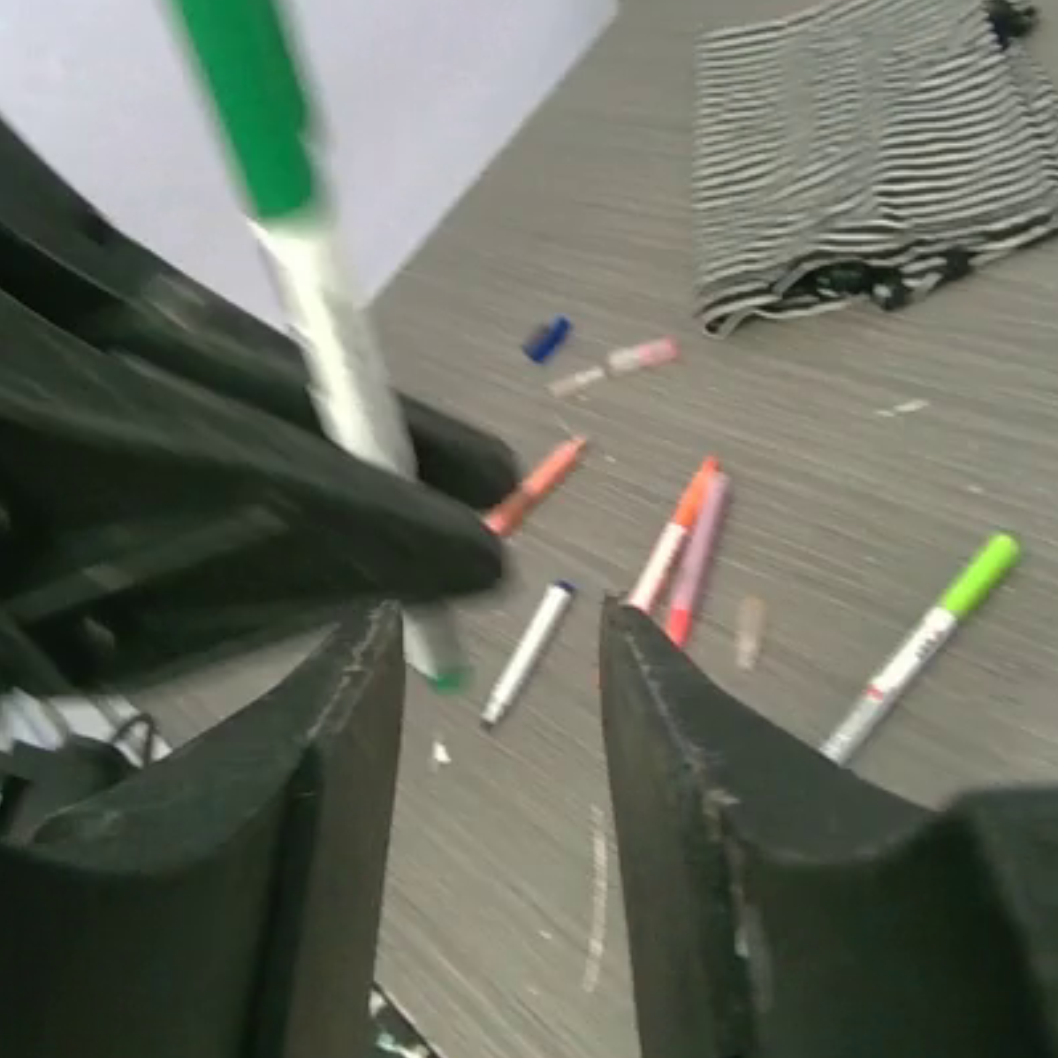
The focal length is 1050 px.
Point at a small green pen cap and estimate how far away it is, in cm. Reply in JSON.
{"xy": [1003, 550], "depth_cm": 43.9}
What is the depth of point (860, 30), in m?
0.683
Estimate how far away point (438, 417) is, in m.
0.173
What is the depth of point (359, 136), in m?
0.815
